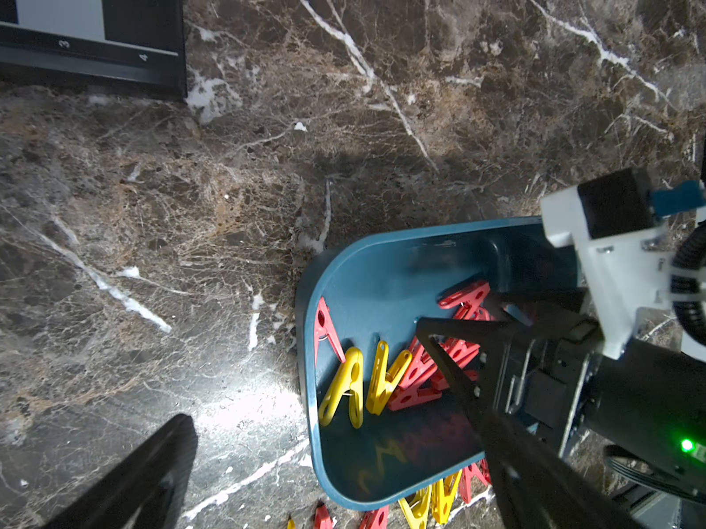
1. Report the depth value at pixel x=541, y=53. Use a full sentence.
Pixel x=541, y=53 sits 12.2 in from the camera.
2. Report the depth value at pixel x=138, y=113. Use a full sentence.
Pixel x=138, y=113 sits 6.5 in from the camera.
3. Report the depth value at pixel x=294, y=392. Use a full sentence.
Pixel x=294, y=392 sits 9.1 in from the camera.
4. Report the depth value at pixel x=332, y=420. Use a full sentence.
Pixel x=332, y=420 sits 9.3 in from the camera.
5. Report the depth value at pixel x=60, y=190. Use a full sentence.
Pixel x=60, y=190 sits 6.1 in from the camera.
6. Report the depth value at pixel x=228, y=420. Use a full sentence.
Pixel x=228, y=420 sits 8.3 in from the camera.
